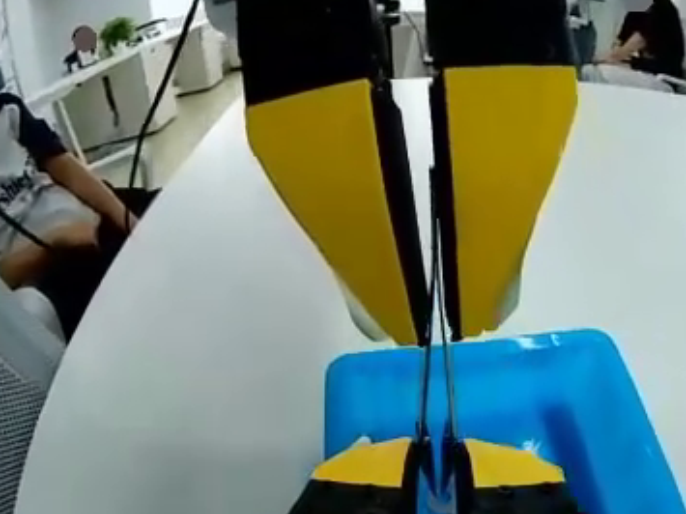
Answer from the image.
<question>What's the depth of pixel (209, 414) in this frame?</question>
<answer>8.2 inches</answer>
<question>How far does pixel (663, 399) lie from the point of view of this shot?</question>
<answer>6.4 inches</answer>
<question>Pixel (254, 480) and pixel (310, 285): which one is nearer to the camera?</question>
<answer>pixel (254, 480)</answer>
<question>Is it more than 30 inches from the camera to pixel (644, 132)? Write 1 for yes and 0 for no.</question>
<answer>0</answer>
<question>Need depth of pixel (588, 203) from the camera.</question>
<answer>12.1 inches</answer>
